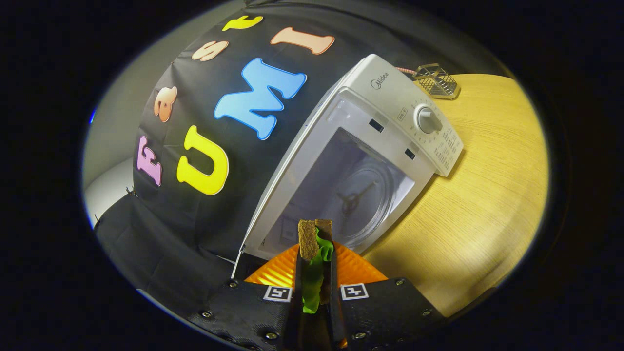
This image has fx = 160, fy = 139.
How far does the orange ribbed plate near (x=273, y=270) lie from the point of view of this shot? Maybe 8.5 centimeters.
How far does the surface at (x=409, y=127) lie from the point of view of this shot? Maybe 16.8 centimeters.
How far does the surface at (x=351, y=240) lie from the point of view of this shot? Maybe 30.9 centimeters.
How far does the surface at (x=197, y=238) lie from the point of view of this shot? Maybe 72.6 centimeters.
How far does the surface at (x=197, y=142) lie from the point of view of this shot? Maybe 57.6 centimeters.
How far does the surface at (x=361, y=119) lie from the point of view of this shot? Maybe 17.6 centimeters.
